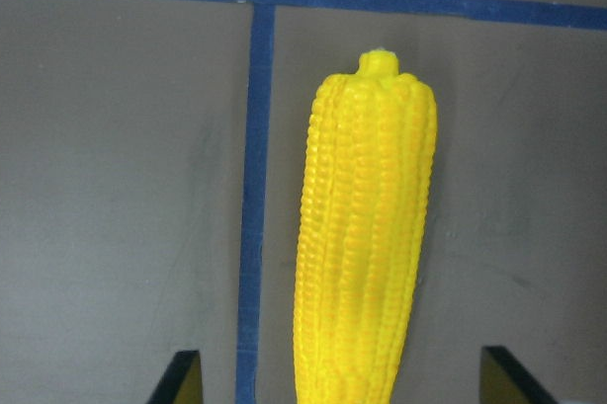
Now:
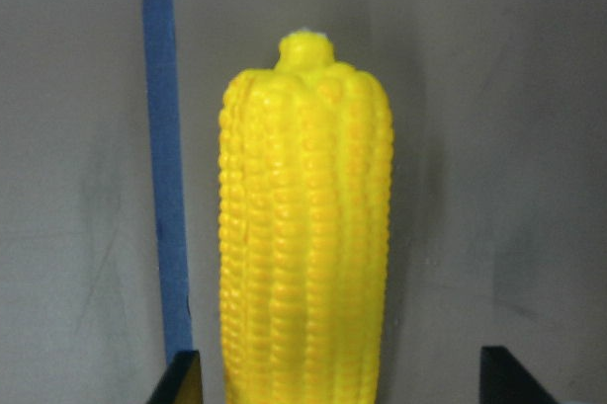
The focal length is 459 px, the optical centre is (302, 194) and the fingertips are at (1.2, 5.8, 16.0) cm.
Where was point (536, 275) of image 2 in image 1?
[530, 252]
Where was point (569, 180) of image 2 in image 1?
[560, 179]
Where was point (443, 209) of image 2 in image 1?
[463, 194]
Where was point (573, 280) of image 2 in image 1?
[559, 258]
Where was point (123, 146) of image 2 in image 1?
[225, 126]
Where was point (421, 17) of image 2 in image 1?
[457, 46]
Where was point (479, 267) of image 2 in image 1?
[487, 242]
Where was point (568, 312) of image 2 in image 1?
[554, 284]
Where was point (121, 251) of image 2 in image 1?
[214, 207]
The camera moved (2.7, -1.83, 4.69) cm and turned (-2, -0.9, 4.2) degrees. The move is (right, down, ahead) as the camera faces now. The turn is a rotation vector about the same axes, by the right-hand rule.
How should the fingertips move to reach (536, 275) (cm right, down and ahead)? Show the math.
Same point in image 1: (530, 252)
Lens distortion: small
Corrected for the turn = (530, 252) rotated by (2, 0.9, -4.2) degrees = (541, 219)
Disparity in y = 219 − 275 = -56 px
Pixels from centre = 219 − 194 = 25 px
Depth = (focal length × move down − pixels from centre × move ahead) ÷ disparity = (459 × (-1.83) − 25 × 4.69) ÷ (-56) = (-839.97 − 117.25) ÷ (-56) = -957.22 ÷ (-56) = 17.1 cm
Right of the camera = (x − centre x) × depth ÷ focal length = (536 − 302) × 17.1 ÷ 459 = 8.7 cm
Down from the camera = (y − centre y) × depth ÷ focal length = (275 − 194) × 17.1 ÷ 459 = 3.0 cm
From the fingertips = (right, down, depth) − fingertips = (8.7, 3.0, 17.1) − (1.2, 5.8, 16.0) = (7.5, -2.8, 1.1) cm
Would the fingertips close on that exact spot? no
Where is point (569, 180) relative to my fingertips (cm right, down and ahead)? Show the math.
Same point in image 1: (560, 179)
Lens distortion: small
Corrected for the turn = (560, 179) rotated by (2, 0.9, -4.2) degrees = (568, 143)
Disparity in y = 143 − 180 = -37 px
Pixels from centre = 143 − 194 = -51 px
Depth = (focal length × move down − pixels from centre × move ahead) ÷ disparity = (459 × (-1.83) − (-51) × 4.69) ÷ (-37) = (-839.97 − (-239.19)) ÷ (-37) = -600.78 ÷ (-37) = 16.2 cm
Right of the camera = (x − centre x) × depth ÷ focal length = (569 − 302) × 16.2 ÷ 459 = 9.4 cm
Down from the camera = (y − centre y) × depth ÷ focal length = (180 − 194) × 16.2 ÷ 459 = -0.5 cm
From the fingertips = (right, down, depth) − fingertips = (9.4, -0.5, 16.2) − (1.2, 5.8, 16.0) = (8.2, -6.3, 0.2) cm
Would the fingertips close on that exact spot? no
